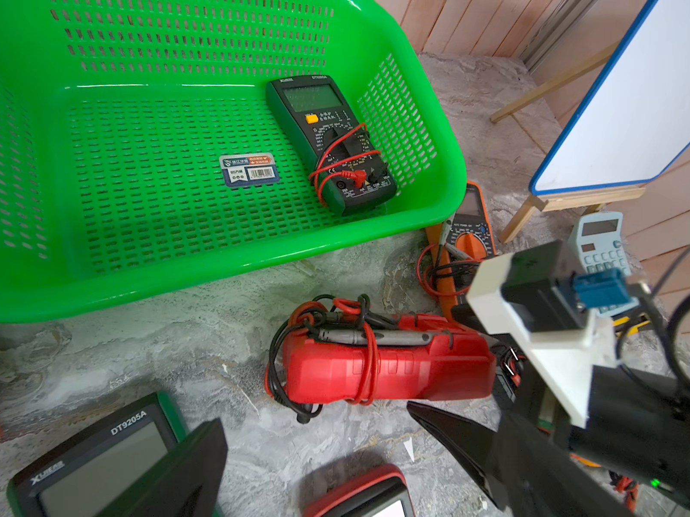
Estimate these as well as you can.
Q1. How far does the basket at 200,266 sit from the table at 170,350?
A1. In the real scene, the table at 170,350 and the basket at 200,266 are separated by 109 millimetres, point to point.

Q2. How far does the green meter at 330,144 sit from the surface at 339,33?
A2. In the real scene, the surface at 339,33 and the green meter at 330,144 are separated by 125 millimetres, point to point.

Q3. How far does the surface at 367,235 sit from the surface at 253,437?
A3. In the real scene, the surface at 253,437 and the surface at 367,235 are separated by 177 millimetres, point to point.

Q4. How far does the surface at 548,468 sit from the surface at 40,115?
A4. In the real scene, the surface at 40,115 and the surface at 548,468 are separated by 406 millimetres, point to point.

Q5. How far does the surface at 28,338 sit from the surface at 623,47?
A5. In the real scene, the surface at 623,47 and the surface at 28,338 are separated by 503 millimetres, point to point.

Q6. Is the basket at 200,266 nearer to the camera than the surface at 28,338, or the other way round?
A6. Of the surface at 28,338 and the basket at 200,266, the lower depth value goes to the basket at 200,266.

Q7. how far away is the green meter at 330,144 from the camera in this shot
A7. The depth of the green meter at 330,144 is 301 millimetres.

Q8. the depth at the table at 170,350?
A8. As far as I can tell, the table at 170,350 is 241 millimetres from the camera.

